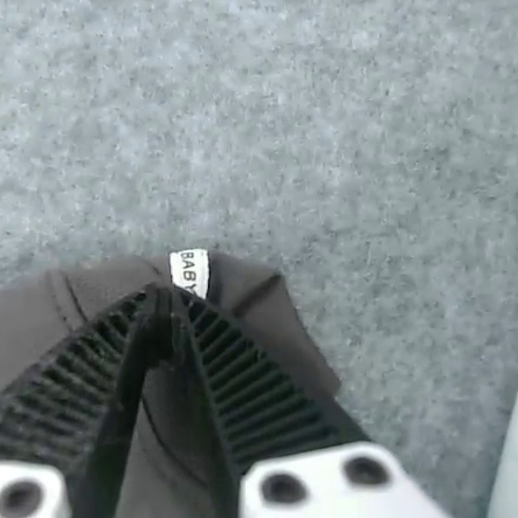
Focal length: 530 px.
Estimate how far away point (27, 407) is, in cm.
9.1
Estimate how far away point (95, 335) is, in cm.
11.1
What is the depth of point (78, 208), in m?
0.156
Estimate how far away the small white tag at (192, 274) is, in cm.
14.3
